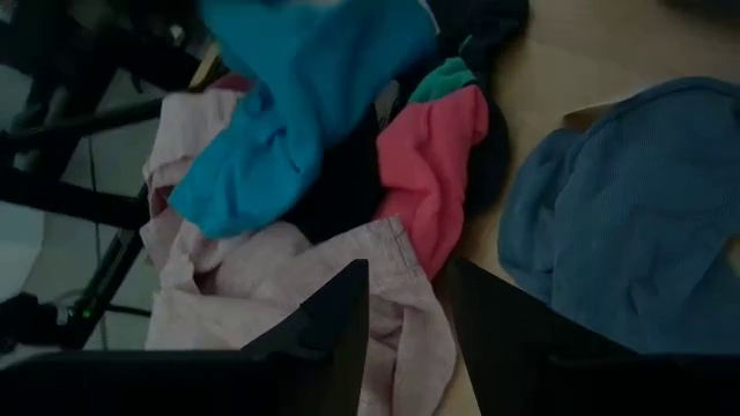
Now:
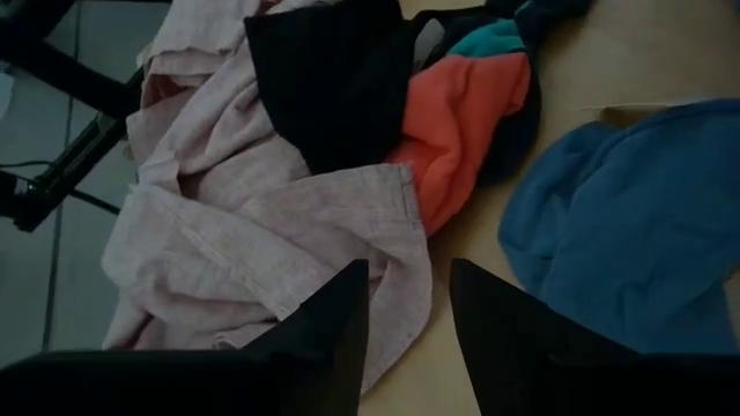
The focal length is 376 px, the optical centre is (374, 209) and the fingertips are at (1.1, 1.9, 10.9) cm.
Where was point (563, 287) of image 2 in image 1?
[571, 297]
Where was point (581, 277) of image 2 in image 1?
[584, 284]
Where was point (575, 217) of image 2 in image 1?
[562, 224]
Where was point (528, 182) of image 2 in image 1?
[513, 201]
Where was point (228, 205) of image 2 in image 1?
[244, 292]
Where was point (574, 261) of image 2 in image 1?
[573, 269]
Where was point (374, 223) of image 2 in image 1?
[378, 279]
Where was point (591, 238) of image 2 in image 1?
[582, 244]
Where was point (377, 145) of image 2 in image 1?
[364, 203]
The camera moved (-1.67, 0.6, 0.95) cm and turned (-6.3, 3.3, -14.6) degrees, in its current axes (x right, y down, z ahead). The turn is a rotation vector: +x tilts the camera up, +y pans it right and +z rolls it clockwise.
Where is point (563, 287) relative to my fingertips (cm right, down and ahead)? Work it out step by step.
Match in image 1: (571, 297)
Lens distortion: small
Without the rotation = (571, 297) rotated by (6.3, -3.3, 14.6) degrees = (518, 294)
Disparity in x = 518 - 563 = -45 px
Pixels from centre = 518 - 374 = 144 px
Depth = (focal length * move right - pixels from centre * move ahead) / disparity = (376 * (-1.67) - 144 * 0.95) / (-45) = (-627.92 - 136.8) / (-45) = -764.72 / (-45) = 17.0 cm
Right of the camera = (x - centre x) * depth / focal length = (563 - 374) * 17.0 / 376 = 8.5 cm
Down from the camera = (y - centre y) * depth / focal length = (287 - 209) * 17.0 / 376 = 3.5 cm
Offset = (right, down, depth) - fingertips = (8.5, 3.5, 17.0) - (1.1, 1.9, 10.9) = (7.4, 1.6, 6.1) cm
If I closed now, would that point be between the fingertips? no
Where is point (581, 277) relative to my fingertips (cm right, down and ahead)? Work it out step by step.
Match in image 1: (584, 284)
Lens distortion: small
Without the rotation = (584, 284) rotated by (6.3, -3.3, 14.6) degrees = (533, 286)
Disparity in x = 533 - 581 = -48 px
Pixels from centre = 533 - 374 = 159 px
Depth = (focal length * move right - pixels from centre * move ahead) / disparity = (376 * (-1.67) - 159 * 0.95) / (-48) = (-627.92 - 151.05) / (-48) = -778.97 / (-48) = 16.2 cm
Right of the camera = (x - centre x) * depth / focal length = (581 - 374) * 16.2 / 376 = 8.9 cm
Down from the camera = (y - centre y) * depth / focal length = (277 - 209) * 16.2 / 376 = 2.9 cm
Offset = (right, down, depth) - fingertips = (8.9, 2.9, 16.2) - (1.1, 1.9, 10.9) = (7.8, 1.0, 5.3) cm
If I closed now, would that point be between the fingertips? no
